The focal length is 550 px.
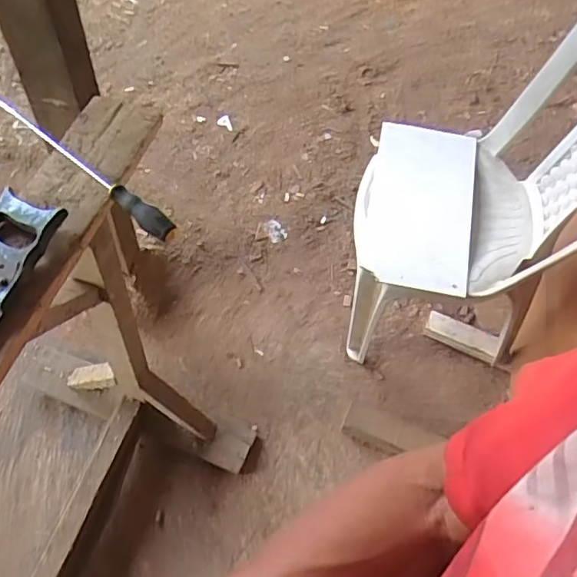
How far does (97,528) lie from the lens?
48.60 inches

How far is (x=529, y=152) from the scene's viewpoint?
7.229 ft

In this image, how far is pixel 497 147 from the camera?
4.379 ft

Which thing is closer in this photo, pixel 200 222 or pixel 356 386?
pixel 356 386

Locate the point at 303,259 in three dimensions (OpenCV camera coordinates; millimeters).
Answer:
(44, -89, 1678)

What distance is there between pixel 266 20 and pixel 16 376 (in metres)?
2.016

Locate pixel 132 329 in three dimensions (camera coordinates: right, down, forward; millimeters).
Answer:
(-295, 77, 1032)

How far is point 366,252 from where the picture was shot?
117.3 cm

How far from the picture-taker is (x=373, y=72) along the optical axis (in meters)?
2.444

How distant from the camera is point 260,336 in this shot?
5.131ft

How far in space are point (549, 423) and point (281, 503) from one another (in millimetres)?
1132

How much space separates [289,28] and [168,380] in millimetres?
1990

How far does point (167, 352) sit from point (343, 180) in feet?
2.752

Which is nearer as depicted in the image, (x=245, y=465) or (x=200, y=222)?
(x=245, y=465)

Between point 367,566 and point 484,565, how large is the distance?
3.28 inches

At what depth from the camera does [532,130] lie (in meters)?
2.228

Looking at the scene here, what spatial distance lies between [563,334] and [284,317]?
70.8 centimetres

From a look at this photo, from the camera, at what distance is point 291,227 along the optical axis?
1.721 meters

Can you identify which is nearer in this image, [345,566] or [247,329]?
[345,566]

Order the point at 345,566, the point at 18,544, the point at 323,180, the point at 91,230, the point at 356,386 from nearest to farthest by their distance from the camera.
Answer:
the point at 345,566, the point at 91,230, the point at 18,544, the point at 356,386, the point at 323,180

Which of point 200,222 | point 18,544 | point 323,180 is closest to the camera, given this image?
point 18,544

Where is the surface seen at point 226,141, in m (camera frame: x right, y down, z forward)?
(-0.219, -0.516, 1.920)

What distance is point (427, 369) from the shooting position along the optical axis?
5.096 feet
